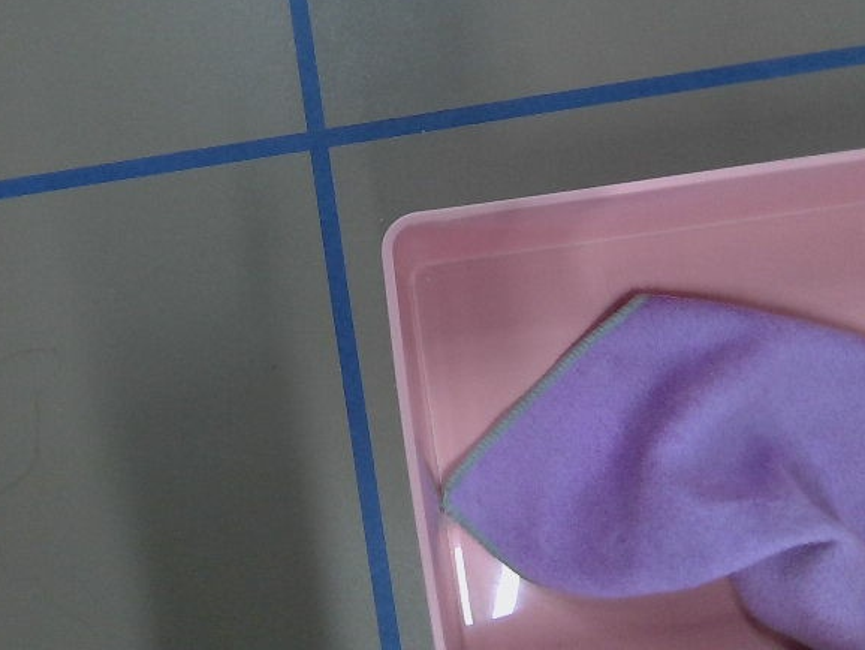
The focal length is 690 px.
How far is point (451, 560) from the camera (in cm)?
35.7
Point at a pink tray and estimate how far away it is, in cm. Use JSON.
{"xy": [494, 283], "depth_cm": 36.3}
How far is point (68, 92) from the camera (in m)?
0.38
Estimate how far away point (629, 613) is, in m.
0.35
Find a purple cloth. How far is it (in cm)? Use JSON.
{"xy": [686, 451], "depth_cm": 33.2}
